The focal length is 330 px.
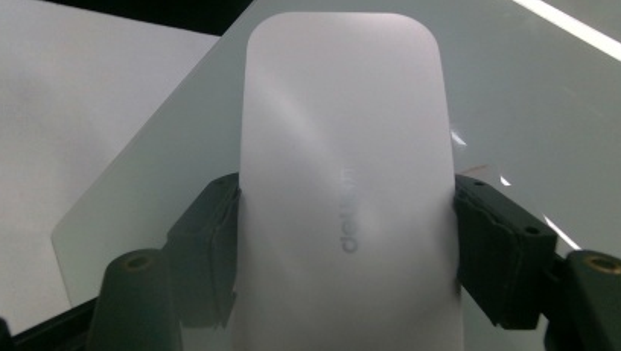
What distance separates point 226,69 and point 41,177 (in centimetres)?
17.3

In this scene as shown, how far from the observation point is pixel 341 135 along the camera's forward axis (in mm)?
90

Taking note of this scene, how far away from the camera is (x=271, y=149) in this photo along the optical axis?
0.293 feet

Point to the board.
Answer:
(525, 85)

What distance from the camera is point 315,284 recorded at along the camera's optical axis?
8.3 centimetres

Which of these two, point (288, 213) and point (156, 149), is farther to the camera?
point (156, 149)

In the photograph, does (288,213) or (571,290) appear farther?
(288,213)

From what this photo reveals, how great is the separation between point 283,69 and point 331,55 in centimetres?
1.4

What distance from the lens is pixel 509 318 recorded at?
0.230 feet

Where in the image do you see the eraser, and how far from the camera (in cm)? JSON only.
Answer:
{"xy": [346, 169], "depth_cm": 8.8}

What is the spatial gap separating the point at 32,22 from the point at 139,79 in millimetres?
109

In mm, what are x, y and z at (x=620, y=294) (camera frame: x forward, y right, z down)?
(55, 52, 20)

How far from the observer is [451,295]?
0.273 ft

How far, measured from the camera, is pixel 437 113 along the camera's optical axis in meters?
0.093

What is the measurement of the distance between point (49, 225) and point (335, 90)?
0.225 meters

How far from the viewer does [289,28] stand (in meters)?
0.098

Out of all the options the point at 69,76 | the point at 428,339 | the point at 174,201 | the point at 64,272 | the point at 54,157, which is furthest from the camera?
the point at 69,76

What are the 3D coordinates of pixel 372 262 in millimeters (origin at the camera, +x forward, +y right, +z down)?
(84, 16, 22)

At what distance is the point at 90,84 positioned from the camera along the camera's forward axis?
1.058 feet
